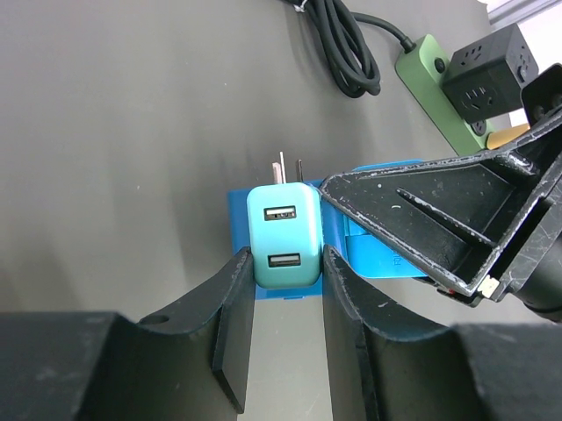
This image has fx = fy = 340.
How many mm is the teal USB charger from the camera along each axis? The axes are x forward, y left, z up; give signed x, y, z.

(127, 1, 0)

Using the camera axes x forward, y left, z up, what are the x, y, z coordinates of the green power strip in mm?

(346, -133, 143)

